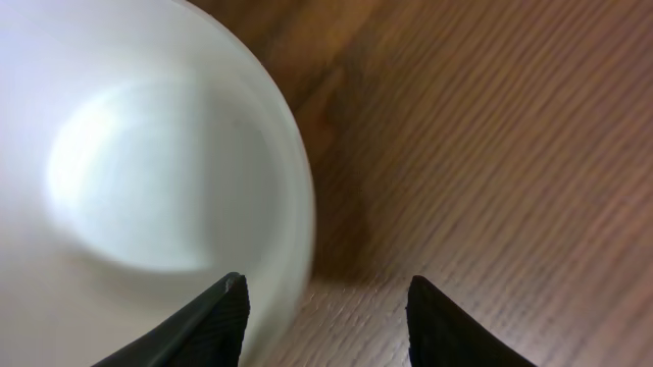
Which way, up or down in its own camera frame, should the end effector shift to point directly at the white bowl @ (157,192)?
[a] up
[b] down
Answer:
a
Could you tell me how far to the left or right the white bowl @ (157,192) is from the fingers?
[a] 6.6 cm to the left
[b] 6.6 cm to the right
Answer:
a
